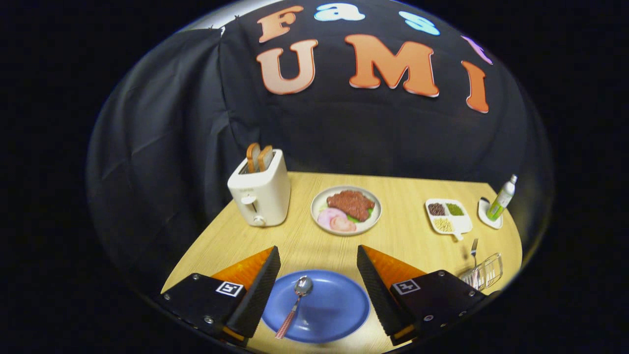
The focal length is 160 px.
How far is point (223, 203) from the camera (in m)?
0.857
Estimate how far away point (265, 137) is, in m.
0.785
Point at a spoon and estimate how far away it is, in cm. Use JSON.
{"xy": [304, 283], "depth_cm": 24.7}
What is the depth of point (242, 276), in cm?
8.4
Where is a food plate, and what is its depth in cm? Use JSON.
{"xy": [330, 218], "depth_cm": 42.3}
